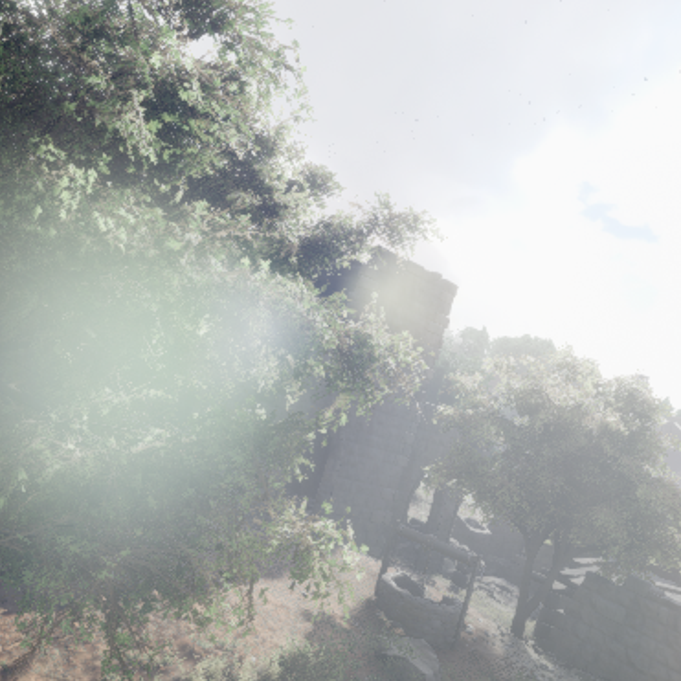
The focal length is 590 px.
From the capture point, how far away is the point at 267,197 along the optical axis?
801 cm

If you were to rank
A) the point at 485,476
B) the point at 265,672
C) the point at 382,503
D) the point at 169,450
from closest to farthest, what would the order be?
the point at 169,450 → the point at 265,672 → the point at 485,476 → the point at 382,503

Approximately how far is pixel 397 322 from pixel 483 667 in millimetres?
10875

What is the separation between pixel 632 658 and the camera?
14.8m

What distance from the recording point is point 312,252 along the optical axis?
34.0ft

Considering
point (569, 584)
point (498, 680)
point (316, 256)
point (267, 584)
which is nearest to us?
point (316, 256)

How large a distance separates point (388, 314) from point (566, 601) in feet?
52.0

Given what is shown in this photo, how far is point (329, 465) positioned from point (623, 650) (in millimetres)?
9543

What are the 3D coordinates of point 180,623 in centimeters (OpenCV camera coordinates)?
(-243, 426, 915)

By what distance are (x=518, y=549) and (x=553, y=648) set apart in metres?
17.5

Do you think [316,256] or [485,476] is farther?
[485,476]

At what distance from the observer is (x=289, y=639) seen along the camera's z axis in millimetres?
10217

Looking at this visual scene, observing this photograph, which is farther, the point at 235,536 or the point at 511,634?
the point at 511,634

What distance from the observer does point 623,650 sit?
15.0m

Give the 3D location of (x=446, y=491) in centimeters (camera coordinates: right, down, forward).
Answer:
(442, 620, 2497)

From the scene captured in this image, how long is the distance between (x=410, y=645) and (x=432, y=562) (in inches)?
548

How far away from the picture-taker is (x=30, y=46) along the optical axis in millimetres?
2762

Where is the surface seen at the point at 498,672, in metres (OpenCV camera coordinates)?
(3.46, 7.26, 13.41)

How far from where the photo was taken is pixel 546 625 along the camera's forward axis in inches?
771

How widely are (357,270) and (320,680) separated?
13987mm

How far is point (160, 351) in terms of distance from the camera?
5.55 metres

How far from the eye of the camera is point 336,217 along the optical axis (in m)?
9.93

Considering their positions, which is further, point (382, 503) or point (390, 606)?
point (382, 503)
